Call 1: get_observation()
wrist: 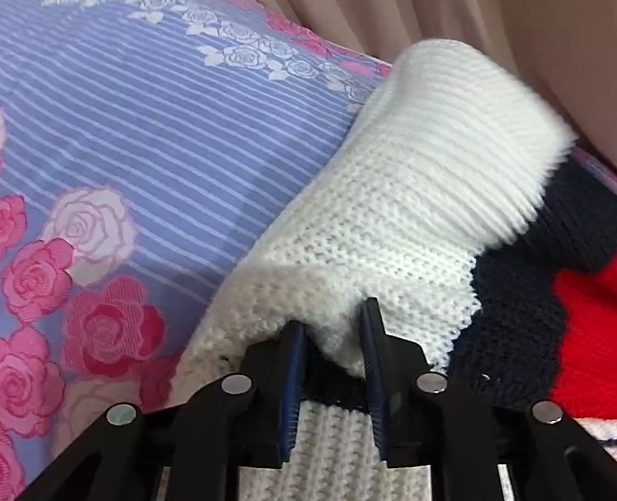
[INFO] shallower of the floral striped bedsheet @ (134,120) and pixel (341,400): Pixel (341,400).
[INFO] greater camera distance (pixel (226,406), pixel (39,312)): Pixel (39,312).
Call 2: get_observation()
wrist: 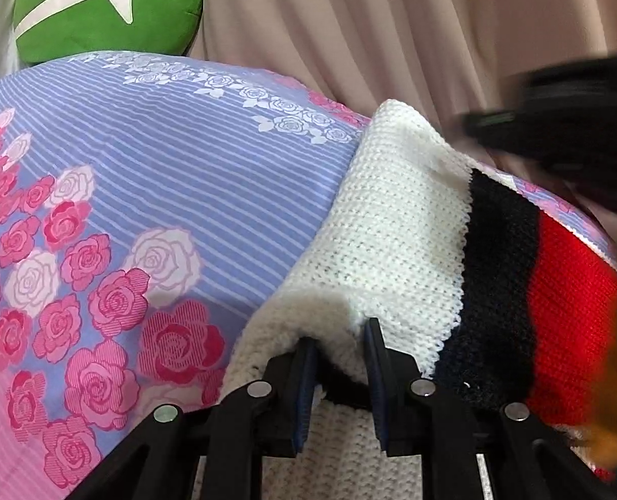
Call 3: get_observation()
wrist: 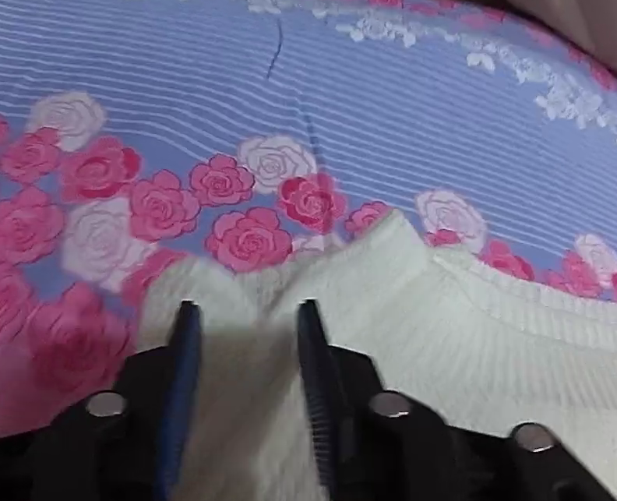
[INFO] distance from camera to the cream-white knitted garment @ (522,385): 6.5 in.
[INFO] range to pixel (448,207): 8.7 in.
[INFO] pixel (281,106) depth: 8.5 in.
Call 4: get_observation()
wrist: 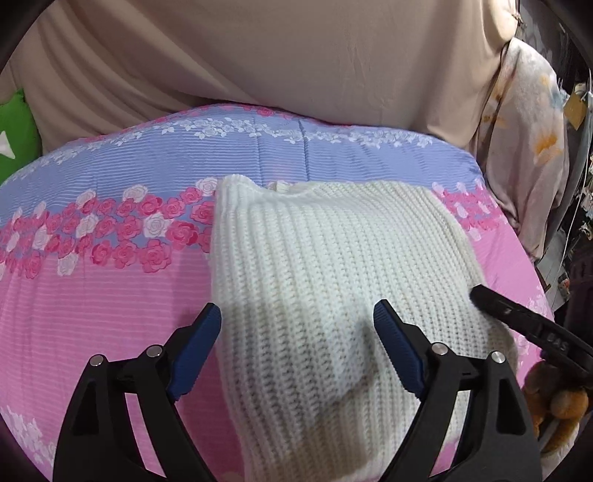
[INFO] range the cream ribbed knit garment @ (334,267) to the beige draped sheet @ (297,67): 15.3 in.
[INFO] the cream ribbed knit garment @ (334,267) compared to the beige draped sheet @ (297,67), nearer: The cream ribbed knit garment.
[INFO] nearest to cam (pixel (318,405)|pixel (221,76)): Pixel (318,405).
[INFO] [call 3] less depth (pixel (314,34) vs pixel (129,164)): Pixel (129,164).
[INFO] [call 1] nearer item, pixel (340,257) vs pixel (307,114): Pixel (340,257).
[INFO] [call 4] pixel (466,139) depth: 17.3 in.
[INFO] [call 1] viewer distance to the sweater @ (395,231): 5.0 in.
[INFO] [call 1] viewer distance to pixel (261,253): 4.6 in.
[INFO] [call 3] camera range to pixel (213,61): 8.4 in.
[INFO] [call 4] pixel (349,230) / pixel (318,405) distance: 4.9 in.
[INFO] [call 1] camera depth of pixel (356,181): 5.1 in.
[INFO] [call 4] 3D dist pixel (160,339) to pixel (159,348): 3.9 in.
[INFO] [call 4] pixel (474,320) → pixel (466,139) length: 22.3 in.
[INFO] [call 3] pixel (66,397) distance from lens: 5.0 in.
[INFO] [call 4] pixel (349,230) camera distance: 6.7 in.
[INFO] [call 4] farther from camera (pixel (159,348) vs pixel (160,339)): Pixel (160,339).
